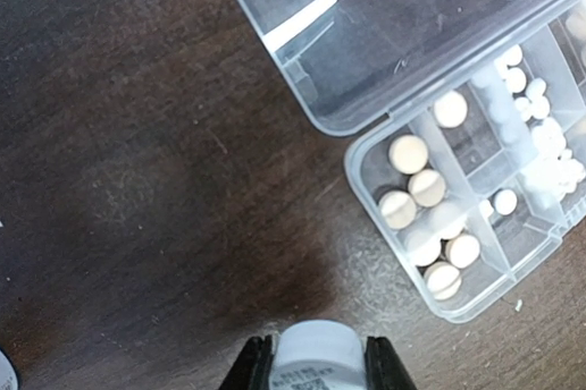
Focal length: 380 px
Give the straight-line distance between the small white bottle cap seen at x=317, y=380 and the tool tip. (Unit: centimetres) 1.6
